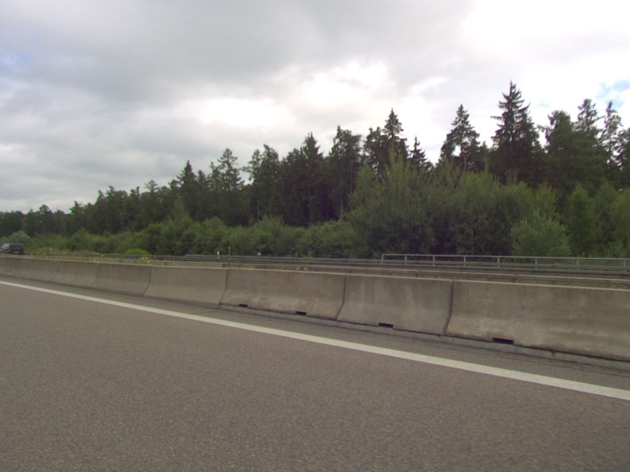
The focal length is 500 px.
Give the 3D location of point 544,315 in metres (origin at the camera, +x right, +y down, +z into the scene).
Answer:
(1.14, 0.38, 2.36)

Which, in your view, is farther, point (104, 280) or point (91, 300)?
point (104, 280)

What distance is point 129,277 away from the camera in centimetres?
1435

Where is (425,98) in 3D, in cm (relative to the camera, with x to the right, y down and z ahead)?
(66, -80, 290)

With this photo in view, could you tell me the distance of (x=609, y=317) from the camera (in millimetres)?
2129

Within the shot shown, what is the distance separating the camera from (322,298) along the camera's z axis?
882 centimetres

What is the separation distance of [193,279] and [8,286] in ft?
36.5

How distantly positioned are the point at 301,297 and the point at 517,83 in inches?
280

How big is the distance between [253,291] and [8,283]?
14424 millimetres

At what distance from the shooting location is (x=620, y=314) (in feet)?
6.92

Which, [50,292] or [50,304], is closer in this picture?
[50,304]

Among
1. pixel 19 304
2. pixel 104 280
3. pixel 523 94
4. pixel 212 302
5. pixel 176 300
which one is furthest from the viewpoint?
pixel 104 280

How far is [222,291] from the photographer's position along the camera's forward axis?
436 inches

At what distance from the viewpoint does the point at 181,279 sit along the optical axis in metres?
12.3

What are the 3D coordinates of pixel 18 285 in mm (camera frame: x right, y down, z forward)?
(-10863, 1760, 19185)

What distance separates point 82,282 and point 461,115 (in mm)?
16379

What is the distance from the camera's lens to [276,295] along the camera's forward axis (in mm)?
9754

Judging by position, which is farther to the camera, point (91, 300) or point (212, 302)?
point (91, 300)

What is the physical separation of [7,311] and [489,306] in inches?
478

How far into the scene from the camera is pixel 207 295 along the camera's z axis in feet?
37.3

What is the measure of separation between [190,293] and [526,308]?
33.9ft

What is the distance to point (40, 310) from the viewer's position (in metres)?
11.8

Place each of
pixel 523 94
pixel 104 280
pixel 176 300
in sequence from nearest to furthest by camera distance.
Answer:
pixel 523 94, pixel 176 300, pixel 104 280
